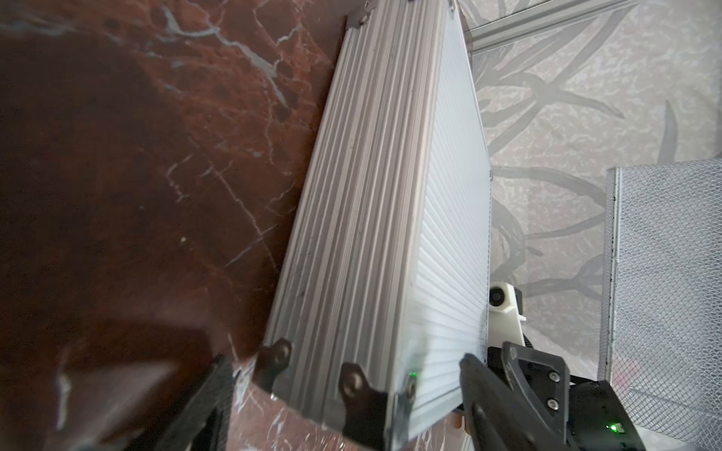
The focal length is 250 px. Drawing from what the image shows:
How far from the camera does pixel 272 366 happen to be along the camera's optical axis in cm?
9.7

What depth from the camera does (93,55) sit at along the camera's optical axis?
0.233 ft

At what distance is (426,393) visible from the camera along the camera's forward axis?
0.349 feet

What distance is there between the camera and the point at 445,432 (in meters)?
0.386

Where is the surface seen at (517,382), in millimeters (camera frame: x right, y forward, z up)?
(122, 195, -115)

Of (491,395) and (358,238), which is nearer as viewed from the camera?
(491,395)

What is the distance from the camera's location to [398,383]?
0.081m

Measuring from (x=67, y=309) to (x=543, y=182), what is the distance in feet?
1.988

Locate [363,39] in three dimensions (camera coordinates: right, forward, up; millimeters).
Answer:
(2, 142, 97)

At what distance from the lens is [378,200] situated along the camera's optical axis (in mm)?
102

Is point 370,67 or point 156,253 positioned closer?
point 156,253

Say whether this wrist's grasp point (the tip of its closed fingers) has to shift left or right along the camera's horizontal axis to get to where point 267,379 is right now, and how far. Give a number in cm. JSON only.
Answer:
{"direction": "left", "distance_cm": 3.5}

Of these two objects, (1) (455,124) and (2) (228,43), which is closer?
(2) (228,43)

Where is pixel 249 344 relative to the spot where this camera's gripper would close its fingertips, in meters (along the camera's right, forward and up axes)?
(-0.049, 0.018, 0.000)

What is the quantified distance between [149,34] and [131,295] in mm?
78

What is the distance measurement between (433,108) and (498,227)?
1.624ft

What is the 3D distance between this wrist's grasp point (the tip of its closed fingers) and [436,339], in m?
0.044

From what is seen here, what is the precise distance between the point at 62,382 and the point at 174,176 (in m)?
0.061

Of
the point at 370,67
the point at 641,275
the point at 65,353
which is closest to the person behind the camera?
the point at 65,353

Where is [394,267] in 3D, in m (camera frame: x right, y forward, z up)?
(0.012, 0.091, -0.014)

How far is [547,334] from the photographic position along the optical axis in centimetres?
49.9

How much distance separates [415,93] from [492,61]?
0.532 meters

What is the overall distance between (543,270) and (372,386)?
0.546 meters

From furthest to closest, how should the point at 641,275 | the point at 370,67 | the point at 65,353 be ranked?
the point at 641,275
the point at 370,67
the point at 65,353

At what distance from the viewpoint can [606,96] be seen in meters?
0.425

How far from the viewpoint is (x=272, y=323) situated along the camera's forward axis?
10.5 centimetres

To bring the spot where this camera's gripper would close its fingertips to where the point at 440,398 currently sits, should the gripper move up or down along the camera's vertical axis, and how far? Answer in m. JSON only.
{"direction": "down", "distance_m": 0.030}
